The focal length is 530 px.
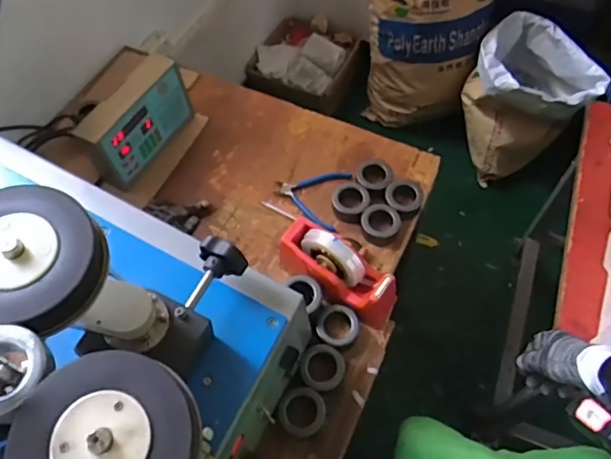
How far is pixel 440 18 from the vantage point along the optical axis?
1471 mm

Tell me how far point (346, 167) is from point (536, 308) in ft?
1.998

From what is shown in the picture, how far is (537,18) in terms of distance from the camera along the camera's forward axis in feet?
4.916

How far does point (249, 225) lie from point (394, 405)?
858mm

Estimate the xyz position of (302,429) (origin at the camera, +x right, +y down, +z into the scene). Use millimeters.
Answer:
(-5, 283, 768)

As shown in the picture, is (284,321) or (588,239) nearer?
(284,321)

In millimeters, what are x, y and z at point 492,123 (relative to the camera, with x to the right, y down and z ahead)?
(578, -327, 1607)

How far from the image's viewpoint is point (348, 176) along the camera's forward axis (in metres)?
0.984

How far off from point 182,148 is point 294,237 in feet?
1.155

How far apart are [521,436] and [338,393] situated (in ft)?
2.251

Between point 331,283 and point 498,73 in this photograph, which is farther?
point 498,73

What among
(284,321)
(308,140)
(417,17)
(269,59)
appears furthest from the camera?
(269,59)

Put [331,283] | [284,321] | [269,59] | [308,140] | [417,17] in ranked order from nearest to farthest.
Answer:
[284,321], [331,283], [308,140], [417,17], [269,59]

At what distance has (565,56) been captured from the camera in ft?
4.992

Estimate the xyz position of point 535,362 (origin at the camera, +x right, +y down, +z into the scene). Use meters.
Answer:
(0.277, 0.159, 0.645)

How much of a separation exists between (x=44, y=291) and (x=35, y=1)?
0.753m

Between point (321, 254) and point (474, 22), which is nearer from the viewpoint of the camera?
point (321, 254)

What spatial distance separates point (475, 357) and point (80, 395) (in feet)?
4.161

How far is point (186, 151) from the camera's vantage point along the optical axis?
1.052 meters

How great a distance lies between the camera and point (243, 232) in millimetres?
967

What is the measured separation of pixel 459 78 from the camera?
1610 mm

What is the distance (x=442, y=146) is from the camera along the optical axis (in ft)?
5.969

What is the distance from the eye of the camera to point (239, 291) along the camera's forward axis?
689 millimetres
